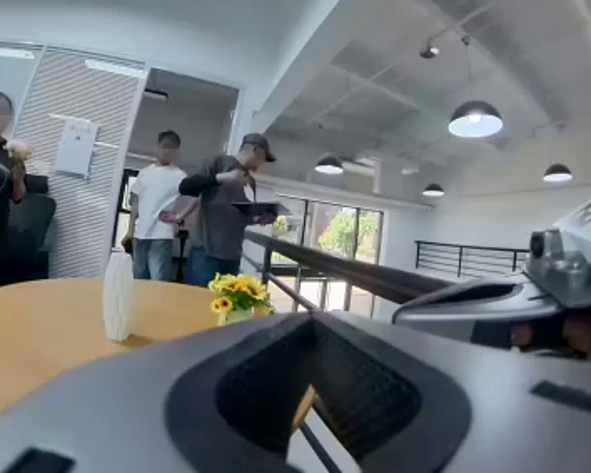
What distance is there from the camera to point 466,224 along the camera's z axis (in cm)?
448.6

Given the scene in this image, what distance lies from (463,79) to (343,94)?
1625 mm

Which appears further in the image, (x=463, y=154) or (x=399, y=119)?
(x=463, y=154)

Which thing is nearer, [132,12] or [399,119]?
[132,12]

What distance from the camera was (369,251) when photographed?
18.540 feet

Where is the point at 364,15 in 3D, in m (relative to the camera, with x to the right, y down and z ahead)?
(0.324, -1.017, 0.878)

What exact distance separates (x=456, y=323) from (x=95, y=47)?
265.0 centimetres

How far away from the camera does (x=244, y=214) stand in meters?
1.40

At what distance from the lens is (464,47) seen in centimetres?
188.8

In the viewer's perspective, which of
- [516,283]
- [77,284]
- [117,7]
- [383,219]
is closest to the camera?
[516,283]

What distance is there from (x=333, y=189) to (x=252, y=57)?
10.281 ft

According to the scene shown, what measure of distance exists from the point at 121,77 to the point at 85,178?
851 mm

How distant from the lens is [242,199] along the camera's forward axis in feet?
4.55

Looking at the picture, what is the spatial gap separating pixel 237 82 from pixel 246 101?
181mm

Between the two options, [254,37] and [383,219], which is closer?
[254,37]

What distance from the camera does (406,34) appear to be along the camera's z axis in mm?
1910

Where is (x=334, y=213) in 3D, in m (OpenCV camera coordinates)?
(0.826, -0.483, 5.255)

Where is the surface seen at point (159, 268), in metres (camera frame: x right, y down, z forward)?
(-1.019, 0.261, 1.803)

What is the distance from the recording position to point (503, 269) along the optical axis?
3815 mm

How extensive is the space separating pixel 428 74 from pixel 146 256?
138.80 inches

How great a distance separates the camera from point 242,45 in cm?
182.6

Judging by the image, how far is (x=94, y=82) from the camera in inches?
57.74

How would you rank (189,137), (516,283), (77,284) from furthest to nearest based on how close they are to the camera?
(189,137) > (77,284) > (516,283)
